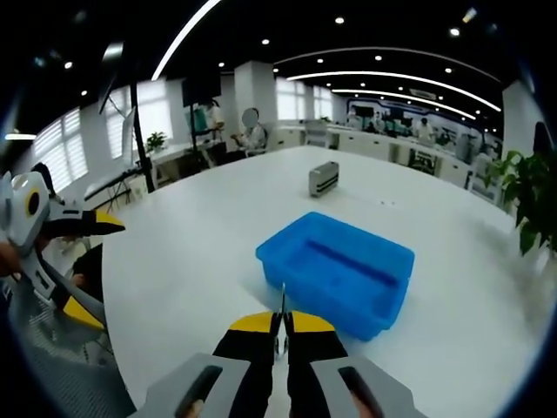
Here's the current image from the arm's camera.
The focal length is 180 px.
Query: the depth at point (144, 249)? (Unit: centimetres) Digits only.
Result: 29.4
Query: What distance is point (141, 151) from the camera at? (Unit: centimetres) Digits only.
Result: 62.6
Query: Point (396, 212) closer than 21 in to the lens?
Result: yes
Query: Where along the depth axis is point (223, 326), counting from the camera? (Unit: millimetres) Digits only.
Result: 177
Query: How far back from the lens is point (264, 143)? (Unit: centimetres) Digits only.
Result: 223.9
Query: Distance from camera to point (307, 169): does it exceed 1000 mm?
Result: no
